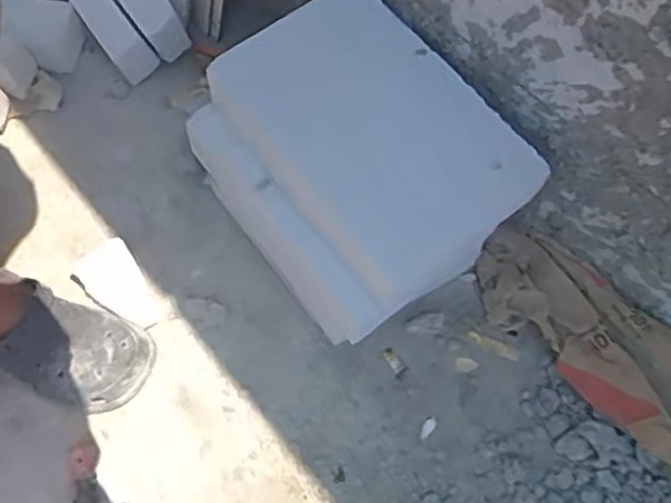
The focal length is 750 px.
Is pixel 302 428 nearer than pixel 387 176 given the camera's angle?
No

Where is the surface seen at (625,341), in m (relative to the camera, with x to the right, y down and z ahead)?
(0.288, 0.088, 0.809)

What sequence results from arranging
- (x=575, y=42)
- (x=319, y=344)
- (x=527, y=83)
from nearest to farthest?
(x=575, y=42) < (x=527, y=83) < (x=319, y=344)

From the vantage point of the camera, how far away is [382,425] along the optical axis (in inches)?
33.23

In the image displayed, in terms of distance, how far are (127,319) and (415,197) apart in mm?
367

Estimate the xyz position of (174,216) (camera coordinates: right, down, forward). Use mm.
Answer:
(-204, -44, 920)

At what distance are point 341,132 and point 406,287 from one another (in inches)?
6.66

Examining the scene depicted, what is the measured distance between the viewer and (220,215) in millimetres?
922

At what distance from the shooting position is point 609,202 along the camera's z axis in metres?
0.746

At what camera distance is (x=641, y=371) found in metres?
0.794

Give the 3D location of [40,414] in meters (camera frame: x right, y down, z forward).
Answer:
(-0.337, 0.185, 0.835)

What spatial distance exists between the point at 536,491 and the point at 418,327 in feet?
0.655

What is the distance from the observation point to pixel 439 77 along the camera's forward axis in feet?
2.511

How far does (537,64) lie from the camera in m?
0.681

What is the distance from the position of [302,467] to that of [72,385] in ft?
0.865

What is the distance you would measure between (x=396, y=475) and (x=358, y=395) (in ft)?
0.296

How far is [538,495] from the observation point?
82.3 cm

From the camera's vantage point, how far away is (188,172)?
93.5 cm

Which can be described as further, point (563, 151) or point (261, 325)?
point (261, 325)

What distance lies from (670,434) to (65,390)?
23.95 inches

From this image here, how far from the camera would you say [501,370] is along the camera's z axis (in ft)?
2.849

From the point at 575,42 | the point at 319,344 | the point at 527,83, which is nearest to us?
the point at 575,42

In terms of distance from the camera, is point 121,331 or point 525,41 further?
point 121,331
